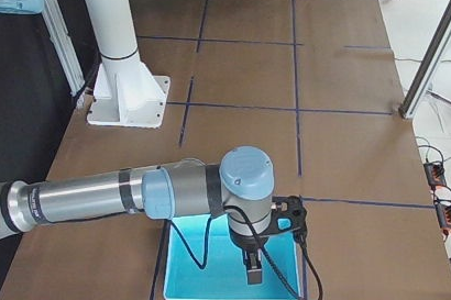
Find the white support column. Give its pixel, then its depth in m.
(125, 92), 1.371 m
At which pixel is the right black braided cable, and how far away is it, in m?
(201, 264), 1.104 m
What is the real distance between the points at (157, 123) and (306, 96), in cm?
55.9
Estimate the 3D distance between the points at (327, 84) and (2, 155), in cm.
115.2
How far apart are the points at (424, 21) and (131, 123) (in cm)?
153.6
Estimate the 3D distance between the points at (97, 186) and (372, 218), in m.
0.820
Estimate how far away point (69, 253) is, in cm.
113.0
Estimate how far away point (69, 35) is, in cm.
128.7
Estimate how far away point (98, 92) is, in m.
1.468
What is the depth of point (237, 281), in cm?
107.4
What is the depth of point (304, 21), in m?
1.794
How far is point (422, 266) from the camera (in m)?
1.110
